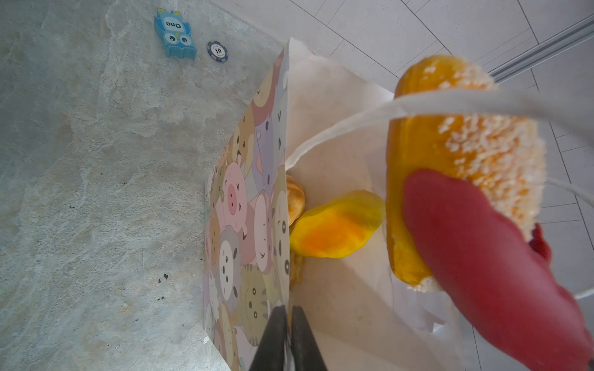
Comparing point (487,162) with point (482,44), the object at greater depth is point (482,44).
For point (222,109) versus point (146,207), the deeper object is point (222,109).
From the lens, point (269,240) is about 13.2cm away.
